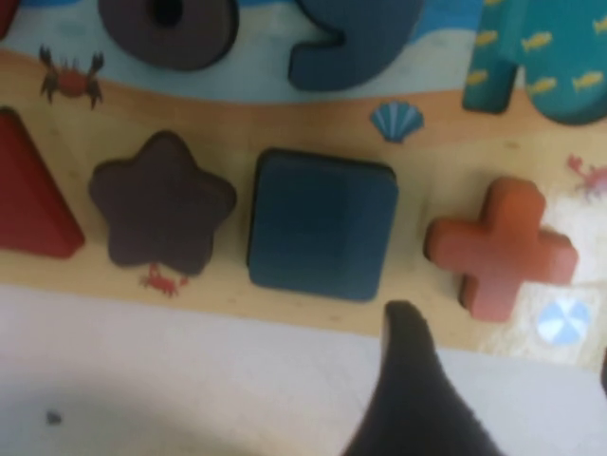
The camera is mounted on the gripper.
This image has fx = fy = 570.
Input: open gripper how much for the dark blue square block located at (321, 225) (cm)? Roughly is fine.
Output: 3 cm
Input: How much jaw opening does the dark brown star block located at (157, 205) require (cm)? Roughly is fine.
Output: 3 cm
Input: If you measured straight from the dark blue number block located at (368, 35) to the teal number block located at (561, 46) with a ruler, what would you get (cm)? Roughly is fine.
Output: 4 cm
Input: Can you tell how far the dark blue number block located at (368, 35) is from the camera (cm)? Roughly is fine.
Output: 12 cm
